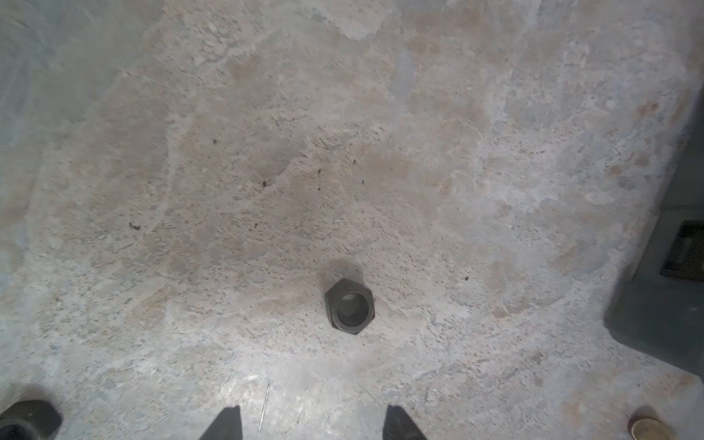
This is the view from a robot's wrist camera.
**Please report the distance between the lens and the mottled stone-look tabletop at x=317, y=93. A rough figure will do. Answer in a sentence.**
The mottled stone-look tabletop at x=317, y=93 is at a depth of 0.14 m.

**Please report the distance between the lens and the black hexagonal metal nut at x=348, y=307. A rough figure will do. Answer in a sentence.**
The black hexagonal metal nut at x=348, y=307 is at a depth of 0.14 m.

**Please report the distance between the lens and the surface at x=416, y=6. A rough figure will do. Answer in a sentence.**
The surface at x=416, y=6 is at a depth of 0.15 m.

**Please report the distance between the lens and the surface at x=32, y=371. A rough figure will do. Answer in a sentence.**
The surface at x=32, y=371 is at a depth of 0.11 m.

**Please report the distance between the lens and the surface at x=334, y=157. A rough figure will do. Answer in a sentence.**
The surface at x=334, y=157 is at a depth of 0.14 m.

